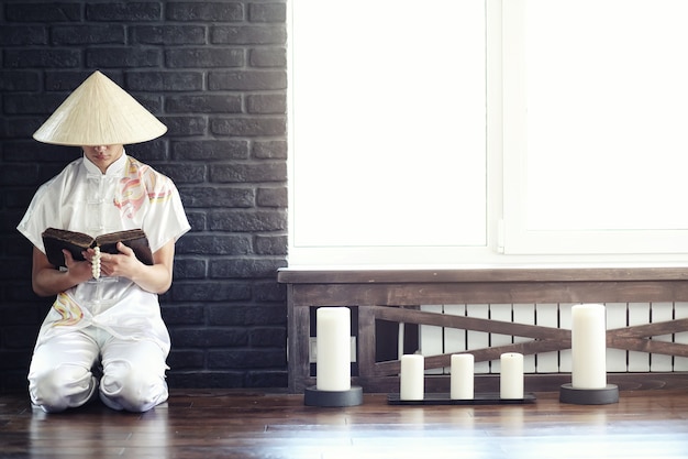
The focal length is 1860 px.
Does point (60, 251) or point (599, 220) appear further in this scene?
point (599, 220)

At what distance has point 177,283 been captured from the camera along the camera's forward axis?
22.7ft

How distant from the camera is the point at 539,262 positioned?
7117 millimetres

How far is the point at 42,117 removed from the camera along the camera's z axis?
6.88 metres

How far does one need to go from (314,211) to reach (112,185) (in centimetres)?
103

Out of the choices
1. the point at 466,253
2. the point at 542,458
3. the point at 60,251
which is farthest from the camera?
the point at 466,253

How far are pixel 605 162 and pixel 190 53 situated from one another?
5.34 ft

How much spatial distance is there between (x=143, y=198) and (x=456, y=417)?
53.8 inches

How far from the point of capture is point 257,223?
22.7ft

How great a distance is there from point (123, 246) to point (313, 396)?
824 mm

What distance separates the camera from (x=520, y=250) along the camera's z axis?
7.05 m

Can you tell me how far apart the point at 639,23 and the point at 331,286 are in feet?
5.16

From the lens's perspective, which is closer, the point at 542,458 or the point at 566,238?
the point at 542,458

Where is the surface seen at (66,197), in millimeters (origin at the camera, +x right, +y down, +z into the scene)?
(-948, -109, 6355)

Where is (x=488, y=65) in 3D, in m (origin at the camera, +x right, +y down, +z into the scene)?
(0.55, -0.62, 7.05)

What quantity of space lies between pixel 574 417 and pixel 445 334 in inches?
41.2

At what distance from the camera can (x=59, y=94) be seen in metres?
6.87

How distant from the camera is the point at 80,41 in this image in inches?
270

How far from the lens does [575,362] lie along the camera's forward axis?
6.31 m

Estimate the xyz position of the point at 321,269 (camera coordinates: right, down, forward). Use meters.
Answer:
(-0.08, 0.14, 6.79)

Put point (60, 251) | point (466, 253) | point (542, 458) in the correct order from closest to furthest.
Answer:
point (542, 458) → point (60, 251) → point (466, 253)

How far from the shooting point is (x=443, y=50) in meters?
7.08
